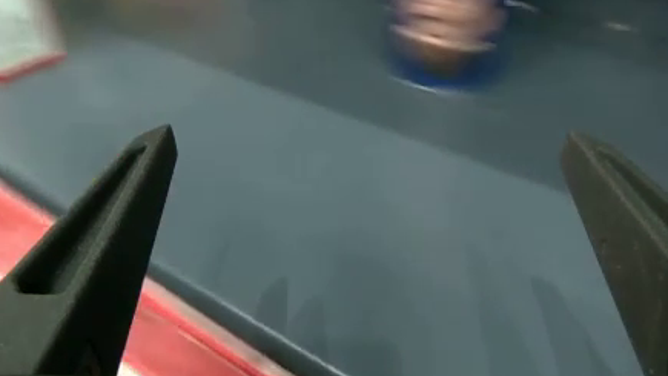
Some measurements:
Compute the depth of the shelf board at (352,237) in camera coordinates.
24.8 centimetres.
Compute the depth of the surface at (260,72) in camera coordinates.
33.6 centimetres.
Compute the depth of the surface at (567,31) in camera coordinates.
39.2 centimetres.
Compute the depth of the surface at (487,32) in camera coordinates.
31.6 centimetres.
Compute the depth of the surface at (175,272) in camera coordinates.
22.9 centimetres.
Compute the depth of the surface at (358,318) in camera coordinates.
21.9 centimetres.
